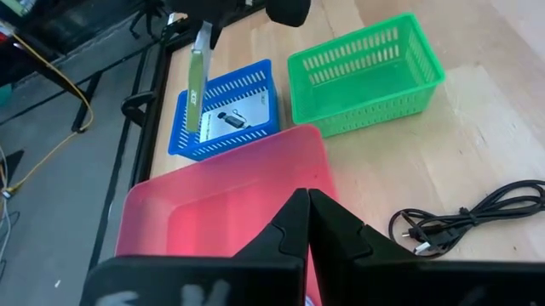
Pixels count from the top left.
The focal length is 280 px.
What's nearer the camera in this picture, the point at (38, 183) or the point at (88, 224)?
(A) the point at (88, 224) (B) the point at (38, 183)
A
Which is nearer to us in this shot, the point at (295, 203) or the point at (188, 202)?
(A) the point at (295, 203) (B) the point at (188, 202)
A
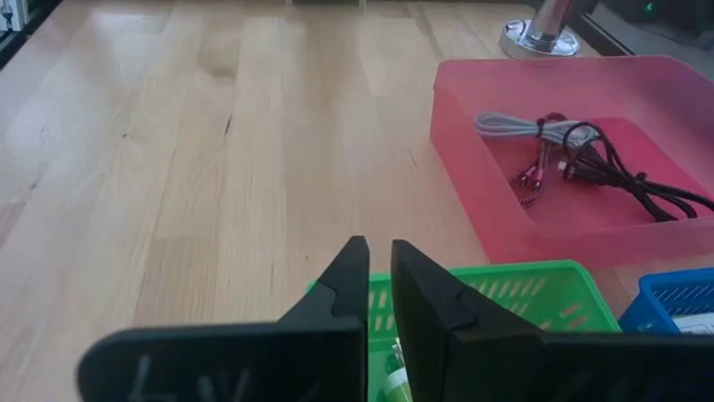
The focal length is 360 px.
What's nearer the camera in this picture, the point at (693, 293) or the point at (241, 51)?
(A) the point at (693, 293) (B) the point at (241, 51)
A
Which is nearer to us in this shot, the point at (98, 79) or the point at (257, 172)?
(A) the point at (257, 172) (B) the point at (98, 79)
A
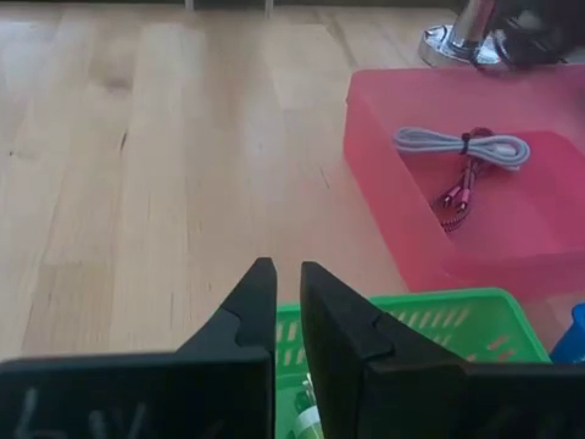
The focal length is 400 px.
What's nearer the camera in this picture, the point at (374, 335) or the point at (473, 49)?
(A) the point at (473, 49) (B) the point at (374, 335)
B
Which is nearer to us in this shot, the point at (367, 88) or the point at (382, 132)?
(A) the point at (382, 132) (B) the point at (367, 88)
A
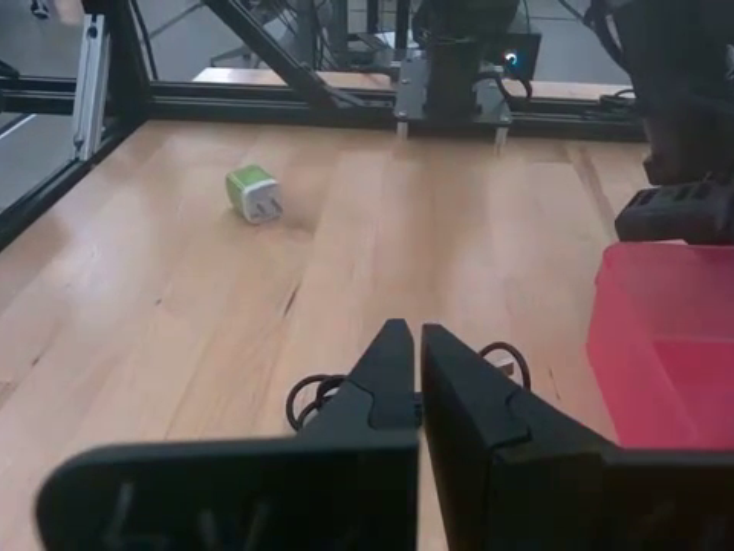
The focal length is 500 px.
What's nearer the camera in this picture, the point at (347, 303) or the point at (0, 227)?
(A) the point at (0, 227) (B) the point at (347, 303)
B
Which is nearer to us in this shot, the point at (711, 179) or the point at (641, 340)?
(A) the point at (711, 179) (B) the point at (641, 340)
B
